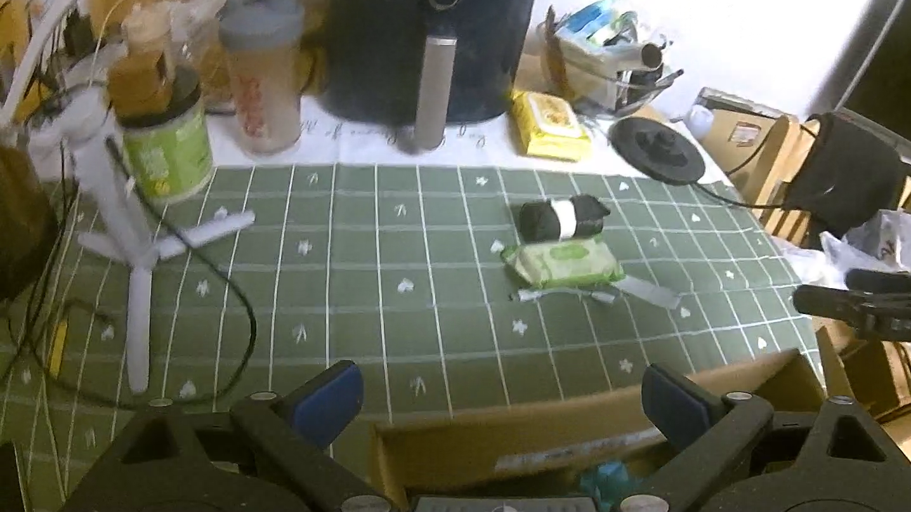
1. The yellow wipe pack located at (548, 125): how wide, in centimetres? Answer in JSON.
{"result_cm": 9.9}
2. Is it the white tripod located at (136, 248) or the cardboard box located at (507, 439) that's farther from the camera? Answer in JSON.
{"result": "white tripod"}
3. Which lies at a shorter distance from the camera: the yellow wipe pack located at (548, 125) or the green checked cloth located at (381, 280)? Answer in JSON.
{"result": "green checked cloth"}
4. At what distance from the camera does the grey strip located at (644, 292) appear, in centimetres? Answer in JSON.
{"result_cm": 49.0}
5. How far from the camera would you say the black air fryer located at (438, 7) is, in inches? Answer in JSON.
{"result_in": 17.2}
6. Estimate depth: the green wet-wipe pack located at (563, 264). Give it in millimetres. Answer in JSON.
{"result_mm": 454}
